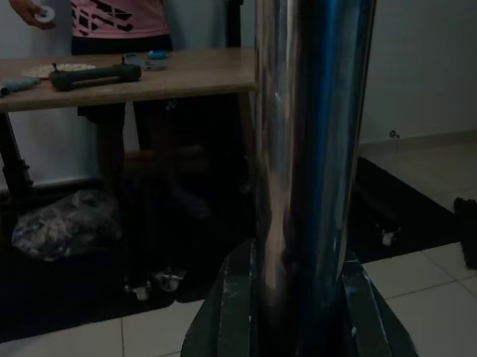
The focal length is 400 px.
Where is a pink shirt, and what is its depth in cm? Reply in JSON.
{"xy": [115, 0], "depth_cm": 119.5}
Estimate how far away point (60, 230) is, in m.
1.340
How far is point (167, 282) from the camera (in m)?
1.198
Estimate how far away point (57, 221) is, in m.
1.354
